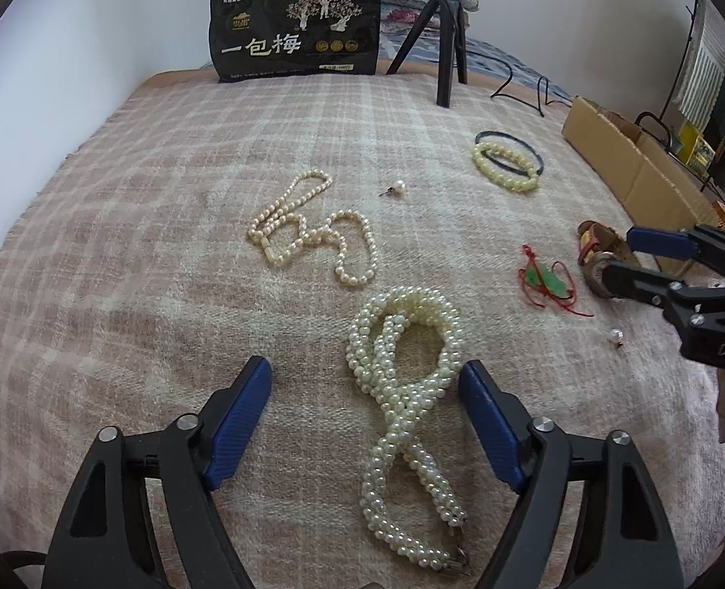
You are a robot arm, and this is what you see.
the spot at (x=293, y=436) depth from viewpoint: 4 in.
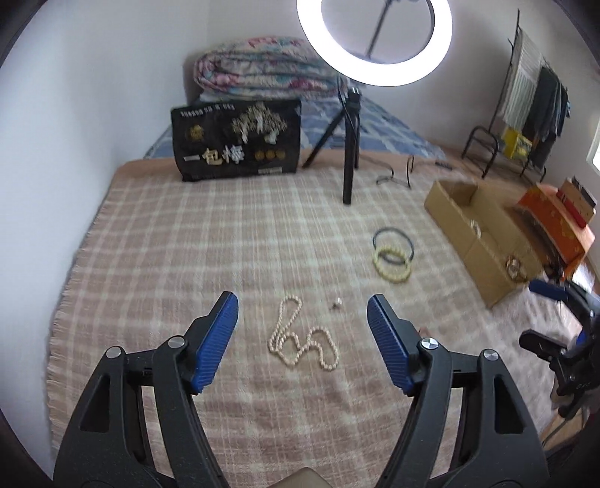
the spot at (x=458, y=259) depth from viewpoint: 13 in.
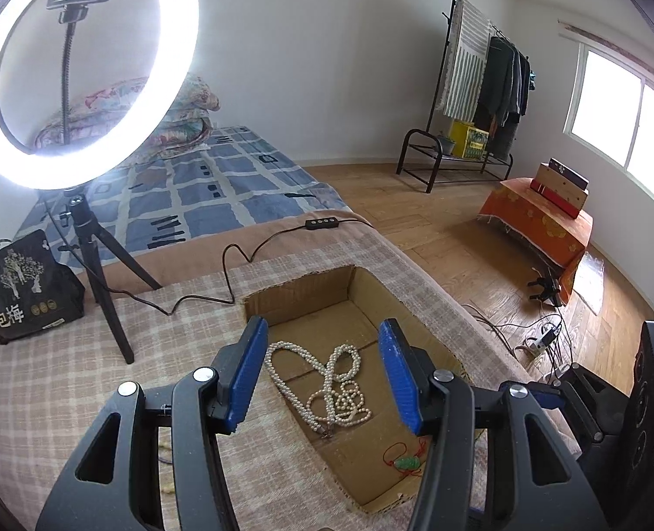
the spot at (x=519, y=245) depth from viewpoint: 54 in.
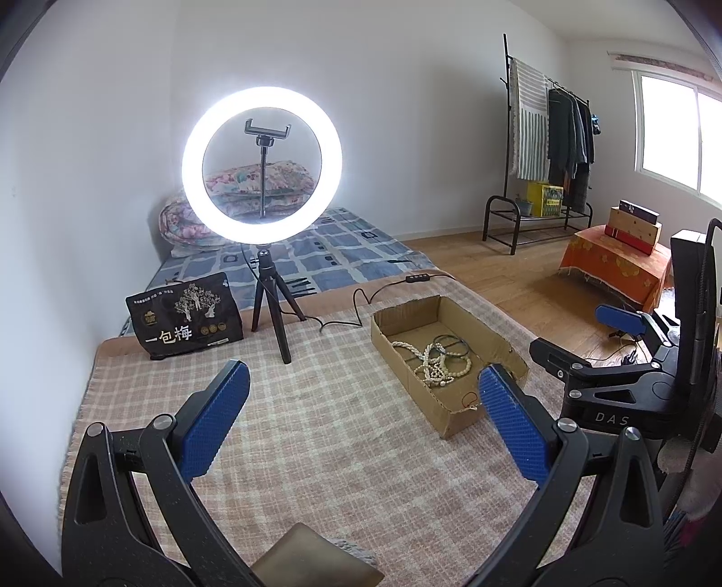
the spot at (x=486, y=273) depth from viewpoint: 61 in.
